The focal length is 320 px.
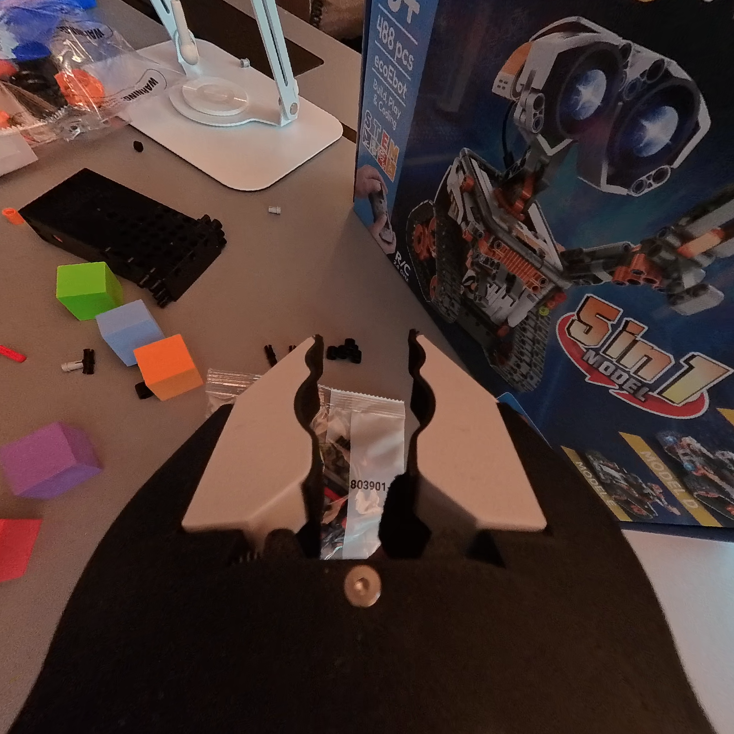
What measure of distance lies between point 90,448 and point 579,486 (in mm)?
229

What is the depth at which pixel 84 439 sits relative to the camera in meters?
0.176

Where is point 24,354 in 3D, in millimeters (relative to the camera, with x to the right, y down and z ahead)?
(-209, -8, 192)

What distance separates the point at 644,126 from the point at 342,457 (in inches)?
7.59

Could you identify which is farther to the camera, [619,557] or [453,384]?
[453,384]

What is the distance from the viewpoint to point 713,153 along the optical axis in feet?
0.298

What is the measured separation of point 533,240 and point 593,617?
14.8 centimetres

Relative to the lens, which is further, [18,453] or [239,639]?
[18,453]

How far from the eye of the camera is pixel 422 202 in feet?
0.686

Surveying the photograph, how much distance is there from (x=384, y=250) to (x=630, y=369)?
20.7cm

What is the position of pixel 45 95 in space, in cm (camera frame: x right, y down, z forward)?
(-25.0, -21.1, 24.5)

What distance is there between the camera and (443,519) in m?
0.069

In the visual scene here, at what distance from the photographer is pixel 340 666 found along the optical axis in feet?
0.136

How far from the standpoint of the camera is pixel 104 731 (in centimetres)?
3.6

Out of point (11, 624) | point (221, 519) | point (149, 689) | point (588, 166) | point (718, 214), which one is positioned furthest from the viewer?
point (11, 624)

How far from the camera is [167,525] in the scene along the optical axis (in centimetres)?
6.1

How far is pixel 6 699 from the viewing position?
0.133 m

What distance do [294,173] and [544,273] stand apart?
26.5 cm

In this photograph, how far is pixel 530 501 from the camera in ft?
0.218

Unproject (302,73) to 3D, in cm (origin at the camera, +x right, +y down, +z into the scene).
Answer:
(-8.0, -36.3, 39.2)

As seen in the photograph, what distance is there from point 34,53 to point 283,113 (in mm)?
194

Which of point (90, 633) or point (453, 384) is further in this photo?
point (453, 384)

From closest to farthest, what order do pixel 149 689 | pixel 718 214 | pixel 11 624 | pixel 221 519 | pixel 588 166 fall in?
pixel 149 689
pixel 221 519
pixel 718 214
pixel 588 166
pixel 11 624
